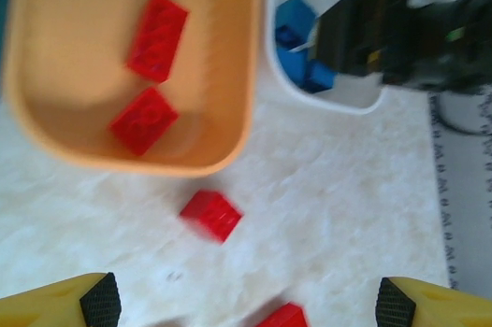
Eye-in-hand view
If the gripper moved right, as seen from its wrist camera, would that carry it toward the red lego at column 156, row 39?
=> No.
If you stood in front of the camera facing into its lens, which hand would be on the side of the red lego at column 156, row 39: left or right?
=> Right.
